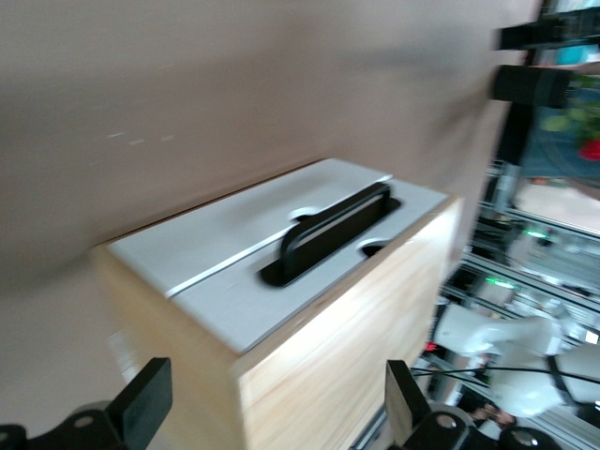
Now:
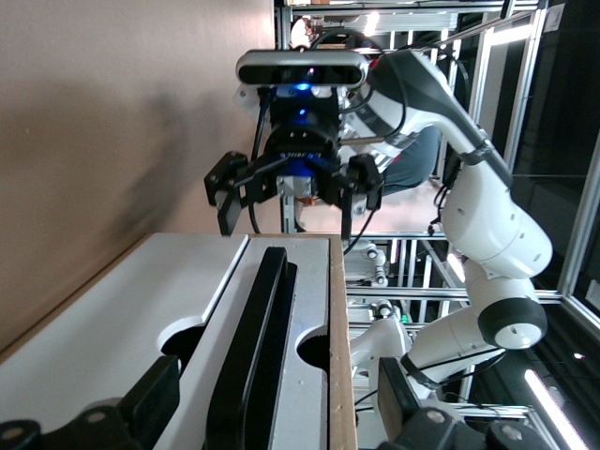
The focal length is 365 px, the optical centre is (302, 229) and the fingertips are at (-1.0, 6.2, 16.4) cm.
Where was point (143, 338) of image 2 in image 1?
[283, 210]
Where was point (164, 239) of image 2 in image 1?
[333, 163]
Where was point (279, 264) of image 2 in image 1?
[375, 192]
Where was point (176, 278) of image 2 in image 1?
[322, 187]
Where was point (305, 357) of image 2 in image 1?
[362, 251]
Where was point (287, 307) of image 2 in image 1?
[371, 222]
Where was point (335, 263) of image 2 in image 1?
[435, 212]
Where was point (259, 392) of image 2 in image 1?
[313, 252]
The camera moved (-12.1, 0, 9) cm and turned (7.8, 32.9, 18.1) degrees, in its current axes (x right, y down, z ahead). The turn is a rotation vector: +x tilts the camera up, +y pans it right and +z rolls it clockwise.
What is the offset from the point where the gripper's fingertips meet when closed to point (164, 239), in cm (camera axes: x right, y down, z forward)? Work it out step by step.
Same point in image 1: (333, 163)
Lens distortion: small
With the camera's turn undone = (333, 163) rotated by (-7.8, -32.9, -18.1) degrees = (94, 238)
Shift in x = 94 - 164 = -70 px
Pixels from centre = 94 - 302 = -208 px
Depth = (focal length * move right - pixels from centre * move ahead) / shift = (365 * (-12.1) - (-208) * 9) / (-70) = (-4416.5 - (-1872)) / (-70) = -2544.5 / (-70) = 36.4 cm
Right of the camera ~ -13.9 cm
Down from the camera ~ 1.1 cm
Offset = (right, down, depth) - fingertips = (-13.9, 1.1, 36.4) - (-1.0, 6.2, 16.4) = (-12.9, -5.1, 20.0) cm
Between the fingers? no
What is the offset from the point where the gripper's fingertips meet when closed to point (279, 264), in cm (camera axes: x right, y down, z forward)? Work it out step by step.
Same point in image 1: (375, 192)
Lens distortion: small
With the camera's turn undone = (375, 192) rotated by (-7.8, -32.9, -18.1) degrees = (153, 255)
Shift in x = 153 - 279 = -126 px
Pixels from centre = 153 - 302 = -149 px
Depth = (focal length * move right - pixels from centre * move ahead) / shift = (365 * (-12.1) - (-149) * 9) / (-126) = (-4416.5 - (-1341)) / (-126) = -3075.5 / (-126) = 24.4 cm
Right of the camera = (x - centre x) * depth / focal length = (279 - 302) * 24.4 / 365 = -1.5 cm
Down from the camera = (y - centre y) * depth / focal length = (264 - 229) * 24.4 / 365 = 2.3 cm
Offset = (right, down, depth) - fingertips = (-1.5, 2.3, 24.4) - (-1.0, 6.2, 16.4) = (-0.5, -3.9, 8.0) cm
Between the fingers? no
